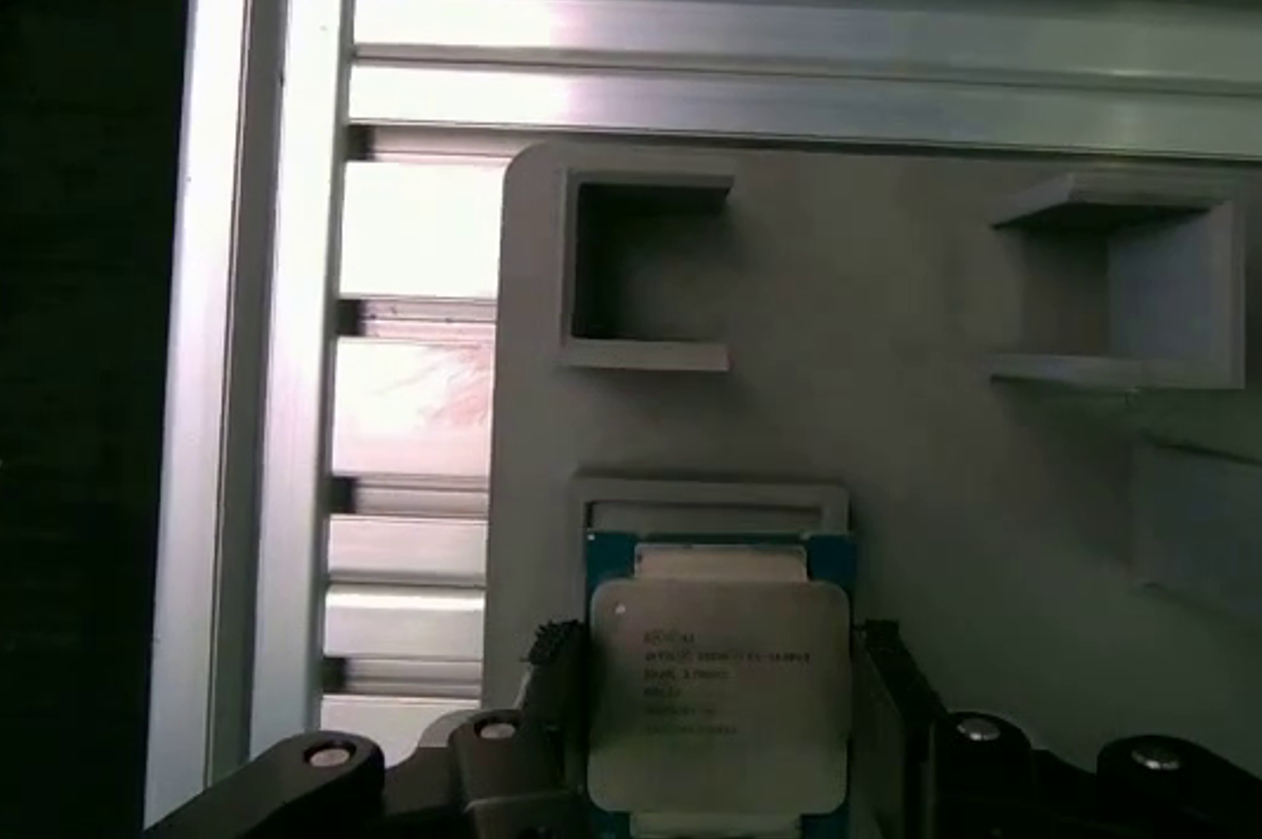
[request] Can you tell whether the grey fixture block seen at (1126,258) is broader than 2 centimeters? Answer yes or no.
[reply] yes
